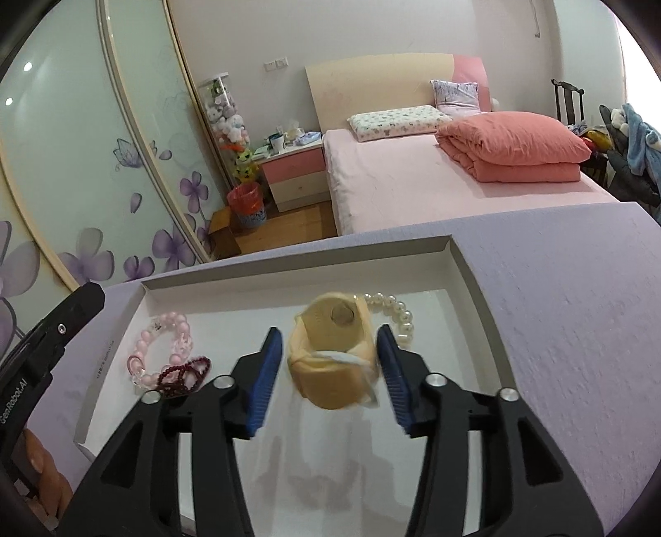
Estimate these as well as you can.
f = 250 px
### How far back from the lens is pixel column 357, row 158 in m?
By my estimate, pixel column 357, row 158 is 1.267 metres from the camera.

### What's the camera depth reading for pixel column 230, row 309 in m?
Seen from the camera, pixel column 230, row 309 lies at a depth of 0.227 metres.

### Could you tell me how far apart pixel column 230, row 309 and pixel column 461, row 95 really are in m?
The straight-line distance between pixel column 230, row 309 and pixel column 461, row 95 is 2.143 metres.

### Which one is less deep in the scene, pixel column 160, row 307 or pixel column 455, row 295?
Of pixel column 160, row 307 and pixel column 455, row 295, the one in front from the camera's view is pixel column 455, row 295.

